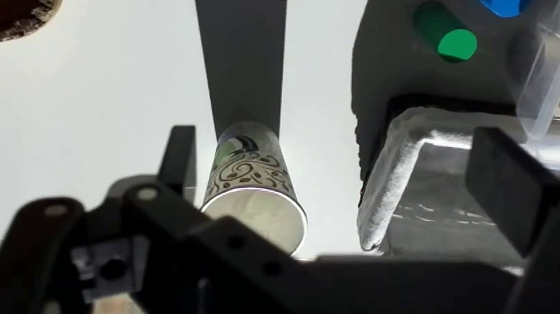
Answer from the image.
Would the green cylinder located at (442, 31) survive a crop that discards the left half of the image? Return JSON.
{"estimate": "yes"}
Seen from the camera, does reaching the green cylinder located at (442, 31) from its right put the hand between the patterned paper cup and the green cylinder located at (442, 31)? Return JSON.
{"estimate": "no"}
Sliding a ruler held flat across the picture from its bottom edge upward, which of the patterned paper cup or the green cylinder located at (442, 31) does the ruler reach first? Return JSON.
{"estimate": "the patterned paper cup"}
